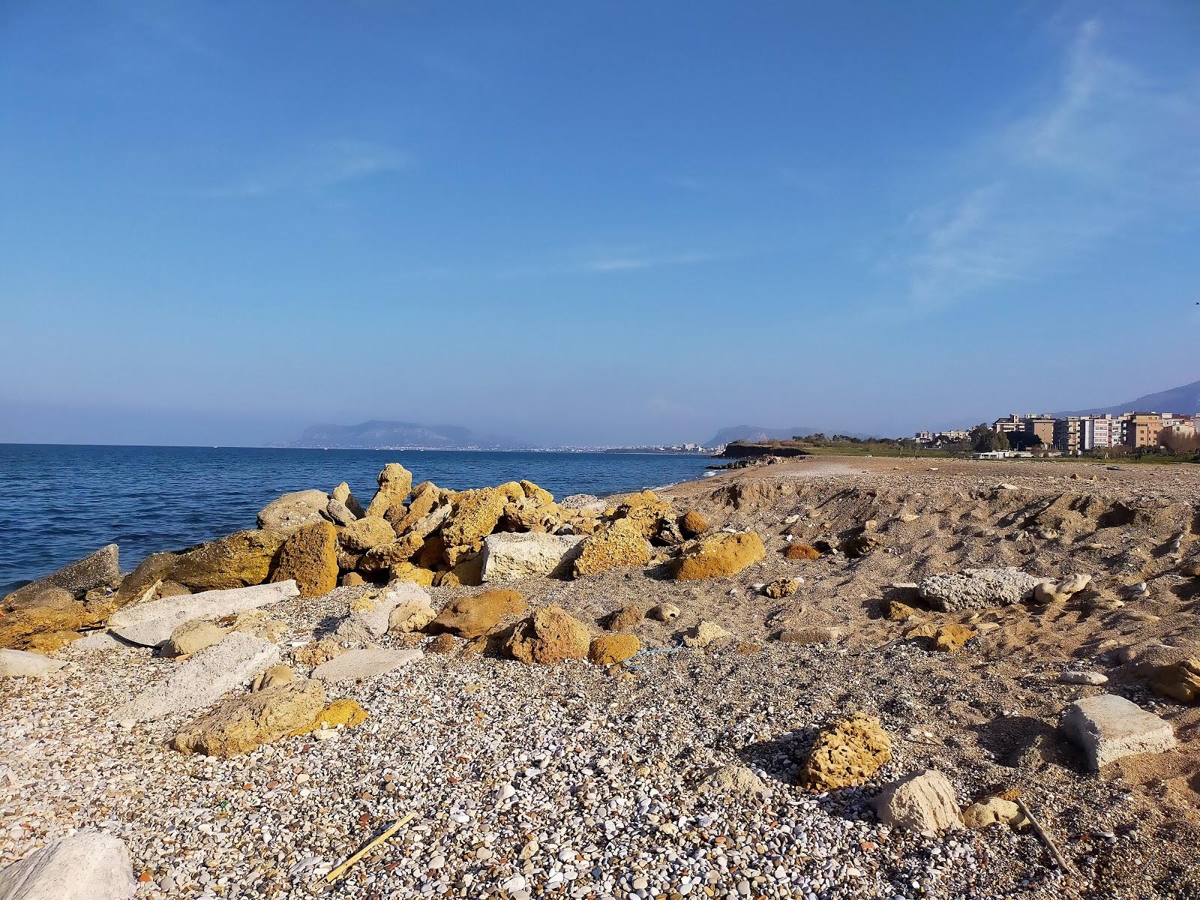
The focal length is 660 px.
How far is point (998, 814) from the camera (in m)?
4.160
